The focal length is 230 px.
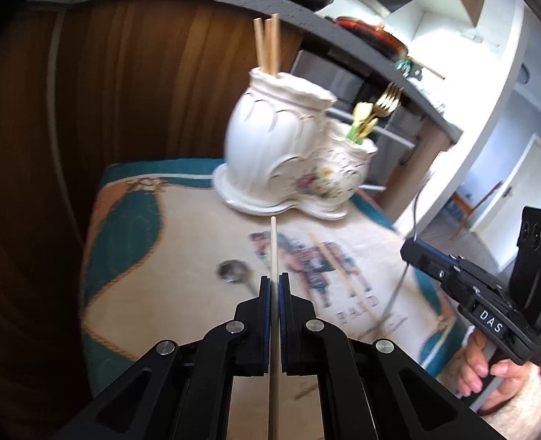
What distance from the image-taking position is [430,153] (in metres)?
0.847

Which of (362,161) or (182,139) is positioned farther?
(182,139)

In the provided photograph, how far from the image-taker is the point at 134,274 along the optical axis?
0.158 meters

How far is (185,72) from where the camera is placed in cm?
32.0

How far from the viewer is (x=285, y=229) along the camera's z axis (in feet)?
0.867

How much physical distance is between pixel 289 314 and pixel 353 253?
22.1 centimetres

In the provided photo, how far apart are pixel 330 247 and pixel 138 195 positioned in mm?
232

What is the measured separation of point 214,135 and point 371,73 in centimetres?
54.8

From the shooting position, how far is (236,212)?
0.843 feet

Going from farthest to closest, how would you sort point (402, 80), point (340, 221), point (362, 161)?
point (402, 80) → point (340, 221) → point (362, 161)

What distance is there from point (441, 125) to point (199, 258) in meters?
1.011

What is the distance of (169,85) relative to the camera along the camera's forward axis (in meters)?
0.326

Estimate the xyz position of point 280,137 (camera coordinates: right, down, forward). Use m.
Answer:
(0.009, -0.071, 0.185)

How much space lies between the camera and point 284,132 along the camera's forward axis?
0.182 meters

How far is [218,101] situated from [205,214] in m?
0.276

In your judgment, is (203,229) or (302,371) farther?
(203,229)

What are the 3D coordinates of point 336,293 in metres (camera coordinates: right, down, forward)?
(0.069, 0.077, 0.219)

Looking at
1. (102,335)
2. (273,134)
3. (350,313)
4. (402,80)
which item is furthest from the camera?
(402,80)

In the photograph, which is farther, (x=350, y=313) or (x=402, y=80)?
(x=402, y=80)

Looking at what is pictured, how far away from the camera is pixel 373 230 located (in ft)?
1.087

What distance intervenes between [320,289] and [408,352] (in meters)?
0.133

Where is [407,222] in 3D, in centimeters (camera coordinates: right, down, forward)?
(81.7, 0.9, 117.1)

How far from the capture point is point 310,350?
0.064m
